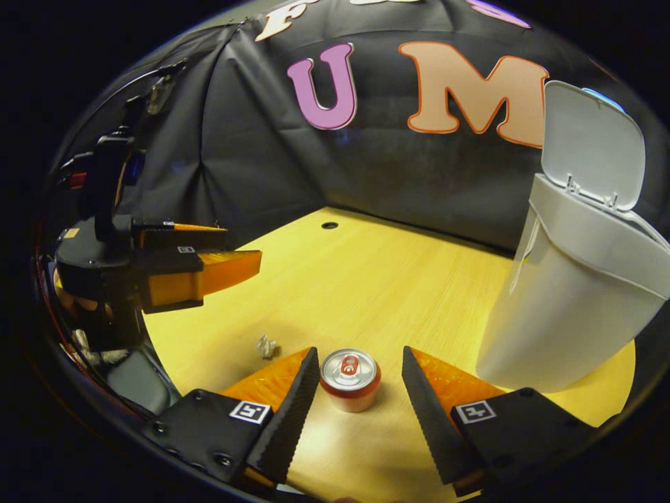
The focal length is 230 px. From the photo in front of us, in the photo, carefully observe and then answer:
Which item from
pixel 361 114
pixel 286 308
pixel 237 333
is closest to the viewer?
pixel 237 333

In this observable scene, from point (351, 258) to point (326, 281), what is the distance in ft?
0.338

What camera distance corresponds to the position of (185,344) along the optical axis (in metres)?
0.318

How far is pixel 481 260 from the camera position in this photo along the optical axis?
18.53 inches

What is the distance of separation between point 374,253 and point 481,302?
28.0 cm

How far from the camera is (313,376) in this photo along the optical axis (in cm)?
12.5

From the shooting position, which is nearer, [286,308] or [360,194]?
[286,308]

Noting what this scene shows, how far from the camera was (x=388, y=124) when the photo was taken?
45.6 centimetres

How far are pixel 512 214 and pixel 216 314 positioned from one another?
2.348ft

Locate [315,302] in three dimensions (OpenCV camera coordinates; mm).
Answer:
(-37, 106, 405)

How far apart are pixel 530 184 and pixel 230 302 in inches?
29.11

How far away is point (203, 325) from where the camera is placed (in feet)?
1.194

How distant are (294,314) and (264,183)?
498 millimetres

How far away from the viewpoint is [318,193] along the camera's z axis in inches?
28.54

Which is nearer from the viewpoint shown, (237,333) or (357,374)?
(357,374)

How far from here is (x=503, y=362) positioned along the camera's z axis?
0.586ft

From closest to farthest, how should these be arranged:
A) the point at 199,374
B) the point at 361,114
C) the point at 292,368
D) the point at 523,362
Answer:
1. the point at 292,368
2. the point at 523,362
3. the point at 199,374
4. the point at 361,114

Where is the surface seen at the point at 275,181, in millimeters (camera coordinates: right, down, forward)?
(-197, -254, 670)

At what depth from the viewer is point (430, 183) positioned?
50.5 centimetres

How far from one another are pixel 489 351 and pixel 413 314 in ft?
0.535

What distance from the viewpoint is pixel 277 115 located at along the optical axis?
55.6 cm

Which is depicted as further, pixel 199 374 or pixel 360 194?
pixel 360 194

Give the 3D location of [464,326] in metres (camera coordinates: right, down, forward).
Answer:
(0.216, 0.146, 0.313)
